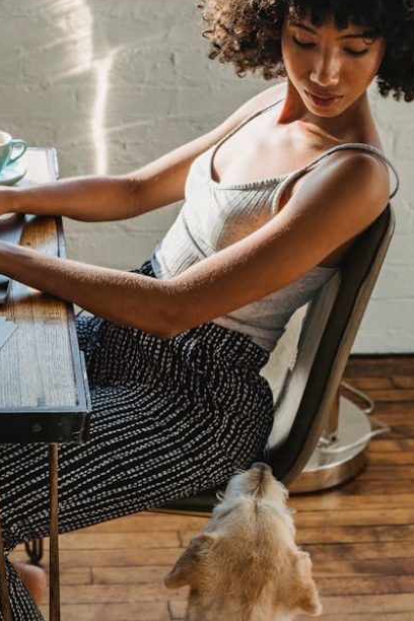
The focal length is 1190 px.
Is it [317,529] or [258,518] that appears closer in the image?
[258,518]

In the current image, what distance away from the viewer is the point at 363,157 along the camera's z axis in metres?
1.67

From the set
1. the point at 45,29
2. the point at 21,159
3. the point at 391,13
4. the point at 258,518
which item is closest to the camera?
the point at 258,518

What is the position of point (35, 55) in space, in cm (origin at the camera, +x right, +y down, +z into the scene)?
(-39, -58, 274)

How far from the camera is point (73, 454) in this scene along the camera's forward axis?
162 cm

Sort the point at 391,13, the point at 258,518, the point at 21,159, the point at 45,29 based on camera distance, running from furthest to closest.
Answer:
the point at 45,29 → the point at 21,159 → the point at 391,13 → the point at 258,518

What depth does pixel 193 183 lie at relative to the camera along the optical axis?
1917 millimetres

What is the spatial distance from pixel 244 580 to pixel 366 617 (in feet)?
2.92

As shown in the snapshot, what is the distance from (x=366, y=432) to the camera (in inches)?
107

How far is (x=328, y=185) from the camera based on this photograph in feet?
5.39

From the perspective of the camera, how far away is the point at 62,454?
1618 millimetres

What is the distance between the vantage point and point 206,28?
2095 millimetres

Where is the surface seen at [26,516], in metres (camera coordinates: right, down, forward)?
(-0.24, 0.28, 1.60)

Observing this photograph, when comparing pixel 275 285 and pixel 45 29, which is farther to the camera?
pixel 45 29

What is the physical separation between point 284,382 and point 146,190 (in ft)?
1.44

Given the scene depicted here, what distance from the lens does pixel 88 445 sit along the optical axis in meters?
1.64

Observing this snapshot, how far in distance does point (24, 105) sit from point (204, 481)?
53.6 inches

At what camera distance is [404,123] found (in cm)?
290

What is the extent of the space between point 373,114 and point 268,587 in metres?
1.73

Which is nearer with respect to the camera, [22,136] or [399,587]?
[399,587]

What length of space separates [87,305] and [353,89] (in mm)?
519

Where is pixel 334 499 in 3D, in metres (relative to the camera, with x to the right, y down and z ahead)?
(0.27, 0.41, 2.56)

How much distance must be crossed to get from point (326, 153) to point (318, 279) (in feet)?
0.60
